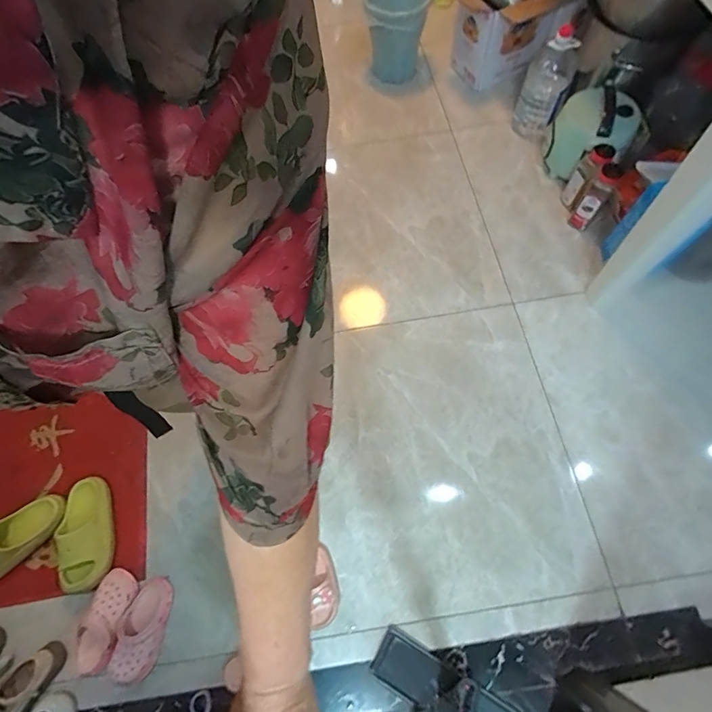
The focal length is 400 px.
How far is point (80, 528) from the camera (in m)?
1.008
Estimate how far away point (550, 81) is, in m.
1.275
